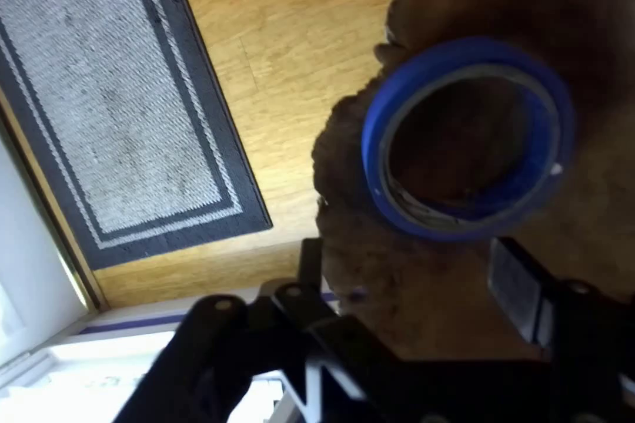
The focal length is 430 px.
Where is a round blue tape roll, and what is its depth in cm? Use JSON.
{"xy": [477, 54], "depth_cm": 17.5}
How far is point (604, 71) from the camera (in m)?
0.196
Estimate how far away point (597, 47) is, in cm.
19.1
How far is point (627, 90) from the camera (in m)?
0.197
